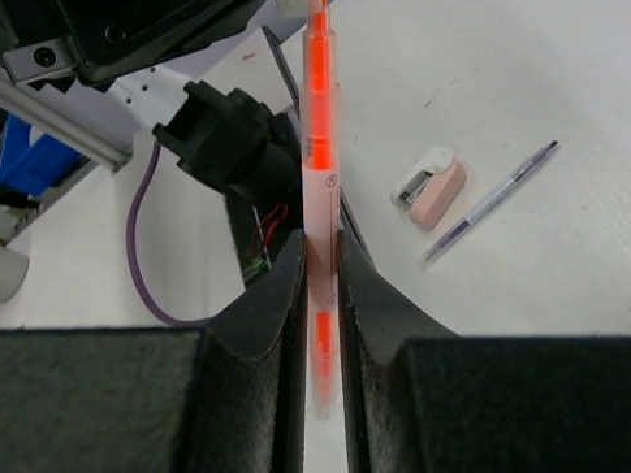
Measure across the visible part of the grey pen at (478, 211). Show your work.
Physical size ≈ 14.4 cm
Opposite edges: (420, 264), (557, 142)
Apparent size = √((557 - 420)² + (264 - 142)²) = 183 px
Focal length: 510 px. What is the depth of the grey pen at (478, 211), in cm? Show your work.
Depth = focal length · physical size / apparent size = 510 · 14.4 / 183 = 40.1 cm
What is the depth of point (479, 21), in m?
0.511
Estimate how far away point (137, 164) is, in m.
0.756
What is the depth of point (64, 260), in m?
0.746
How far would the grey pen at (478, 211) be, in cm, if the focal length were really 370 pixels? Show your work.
Depth = focal length · physical size / apparent size = 370 · 14.4 / 183 = 29.1 cm
